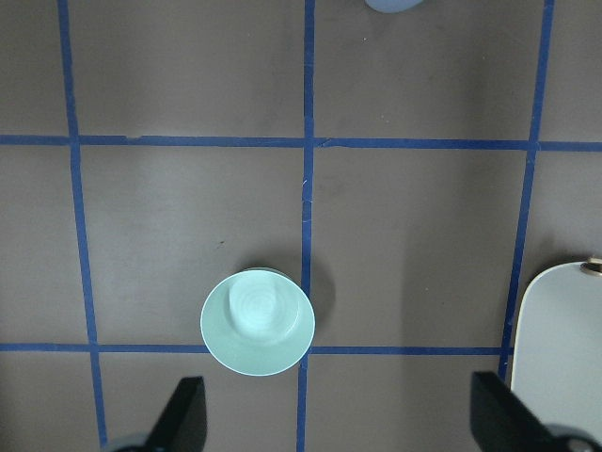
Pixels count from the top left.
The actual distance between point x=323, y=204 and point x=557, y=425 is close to 40 cm.
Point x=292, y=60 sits 44 cm from the camera.
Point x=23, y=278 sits 49 cm from the camera.
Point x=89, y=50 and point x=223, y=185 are 19 cm apart.
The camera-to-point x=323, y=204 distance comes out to 47 cm.
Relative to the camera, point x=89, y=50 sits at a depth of 44 cm.
